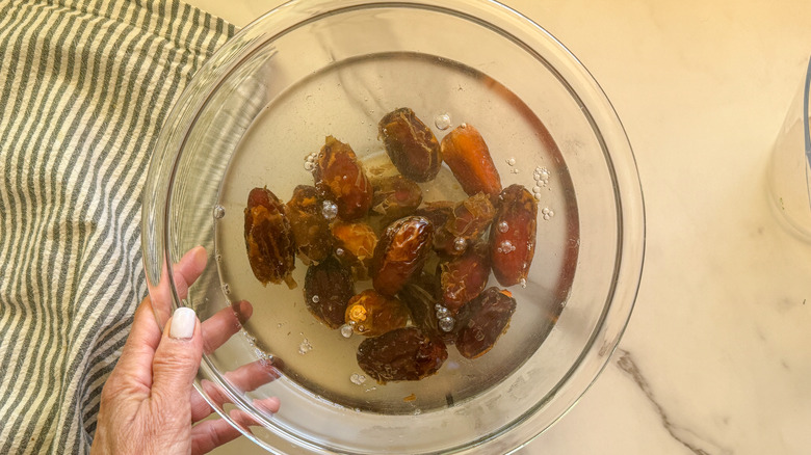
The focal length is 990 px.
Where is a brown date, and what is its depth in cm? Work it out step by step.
Pixel: (268, 238)
Edges: (259, 188), (278, 283)
Size in the image = √((278 − 259)² + (283 − 188)²) = 97 px
Physical size ≈ 4.4 cm
Depth = focal length × physical size / size in the image = 990 × 4.4 / 97 = 44.9 cm
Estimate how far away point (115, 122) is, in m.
0.483
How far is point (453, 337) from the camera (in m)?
0.460
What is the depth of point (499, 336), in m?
0.460
